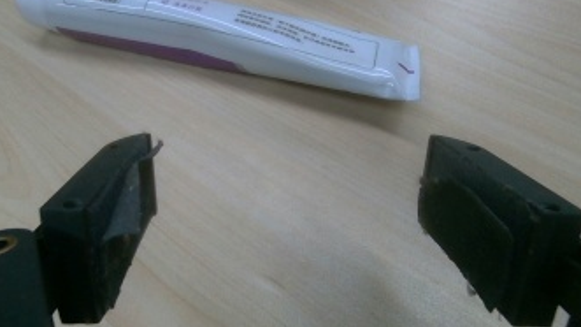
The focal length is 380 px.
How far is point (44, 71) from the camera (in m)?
0.199
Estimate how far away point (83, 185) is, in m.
0.070
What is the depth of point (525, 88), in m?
0.166
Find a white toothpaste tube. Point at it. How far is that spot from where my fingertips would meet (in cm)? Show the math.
Where the fingertips would meet: at (282, 152), depth ≈ 11.2 cm
White toothpaste tube: at (188, 29), depth ≈ 17.0 cm
Ahead = object depth − fingertip depth = 17.0 − 11.2 = 5.8 cm
Right of the fingertips ≈ -3.7 cm
Down from the fingertips ≈ -5.1 cm
Total distance = √(ahead² + right² + down²) = √(5.8² + (-3.7)² + (-5.1)²) = 8.6 cm
